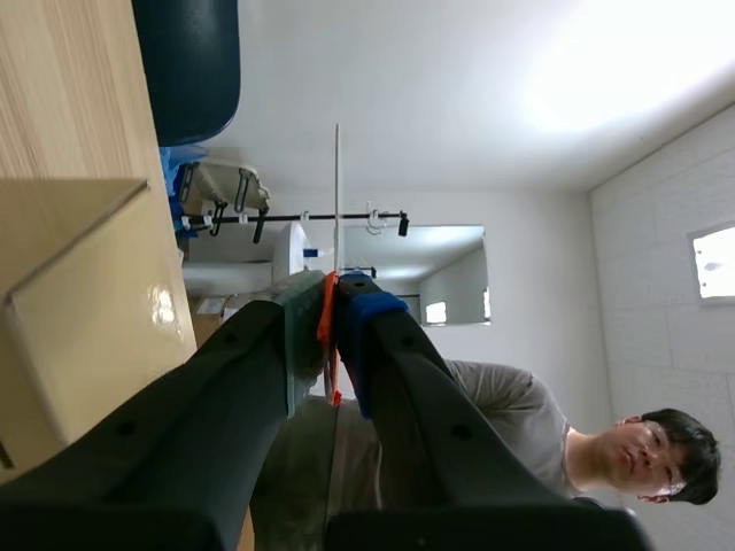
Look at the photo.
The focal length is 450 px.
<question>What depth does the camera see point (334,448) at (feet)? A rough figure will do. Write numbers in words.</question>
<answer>three feet</answer>
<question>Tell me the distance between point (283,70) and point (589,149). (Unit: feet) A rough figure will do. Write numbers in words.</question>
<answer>five feet</answer>
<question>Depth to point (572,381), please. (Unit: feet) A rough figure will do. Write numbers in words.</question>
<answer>eight feet</answer>
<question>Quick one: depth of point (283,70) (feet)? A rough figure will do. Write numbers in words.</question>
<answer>five feet</answer>
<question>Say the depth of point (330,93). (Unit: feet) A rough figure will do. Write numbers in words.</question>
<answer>five feet</answer>
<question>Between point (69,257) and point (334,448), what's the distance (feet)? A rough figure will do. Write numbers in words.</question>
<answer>three feet</answer>
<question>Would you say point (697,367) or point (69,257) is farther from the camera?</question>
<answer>point (697,367)</answer>
